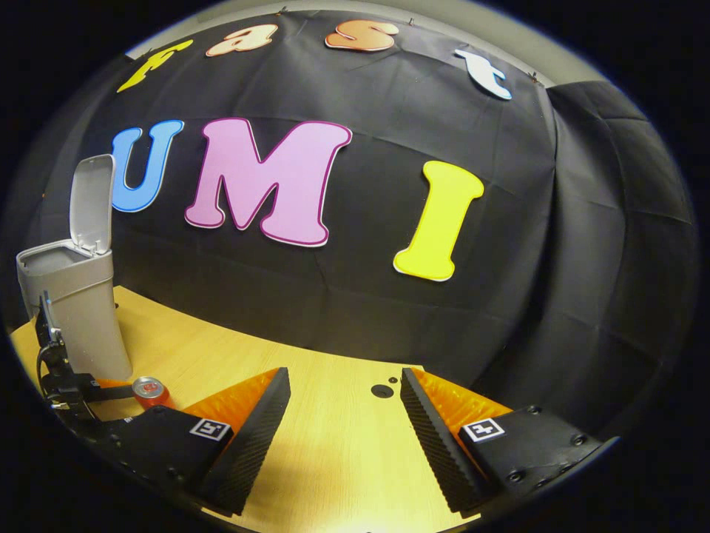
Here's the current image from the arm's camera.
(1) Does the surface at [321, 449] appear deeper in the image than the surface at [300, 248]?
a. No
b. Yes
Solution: a. No
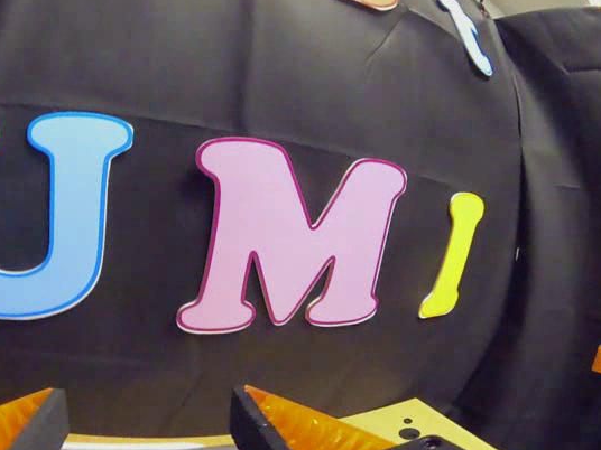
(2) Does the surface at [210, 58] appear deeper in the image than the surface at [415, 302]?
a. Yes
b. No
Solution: b. No
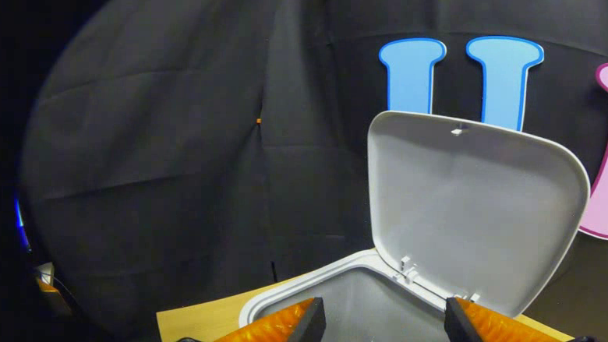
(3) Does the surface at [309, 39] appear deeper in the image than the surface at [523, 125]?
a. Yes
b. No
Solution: a. Yes
